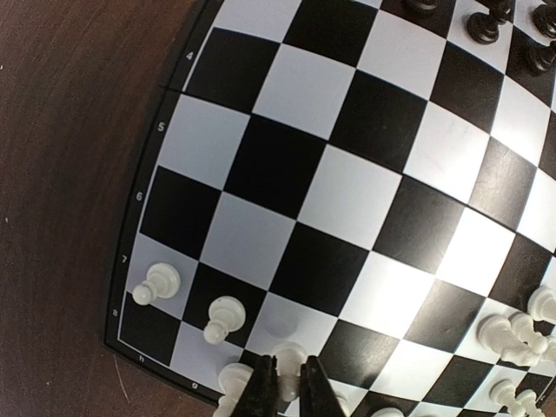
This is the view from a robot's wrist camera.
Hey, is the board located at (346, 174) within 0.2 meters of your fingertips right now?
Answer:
yes
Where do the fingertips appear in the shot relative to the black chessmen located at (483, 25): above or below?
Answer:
below
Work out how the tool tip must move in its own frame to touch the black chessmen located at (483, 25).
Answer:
0.081 meters to the right / 0.125 meters up / 0.048 meters forward
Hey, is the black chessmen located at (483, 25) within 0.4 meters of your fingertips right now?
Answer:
yes
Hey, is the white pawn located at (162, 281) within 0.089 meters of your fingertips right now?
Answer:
yes
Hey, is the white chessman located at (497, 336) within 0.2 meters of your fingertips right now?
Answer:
yes
